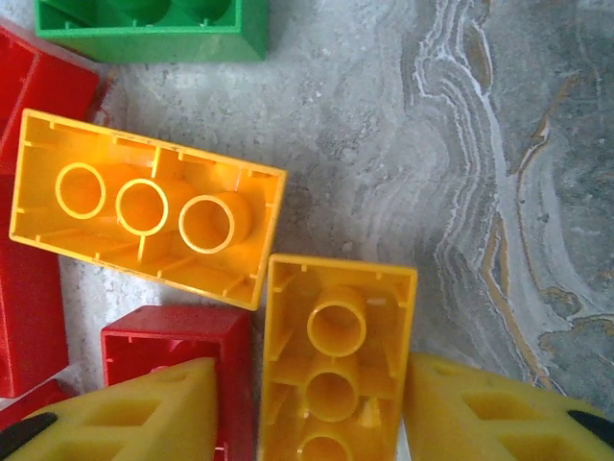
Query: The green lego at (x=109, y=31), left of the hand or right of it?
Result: Left for the green lego at (x=109, y=31).
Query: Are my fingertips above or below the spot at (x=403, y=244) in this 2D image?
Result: In the 2D image, the fingertips are below the spot at (x=403, y=244).
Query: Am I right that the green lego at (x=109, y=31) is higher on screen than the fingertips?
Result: Yes.
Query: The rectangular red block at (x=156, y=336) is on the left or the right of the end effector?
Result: Should be left.
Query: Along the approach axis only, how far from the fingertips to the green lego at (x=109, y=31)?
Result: Around 0.021m to go.
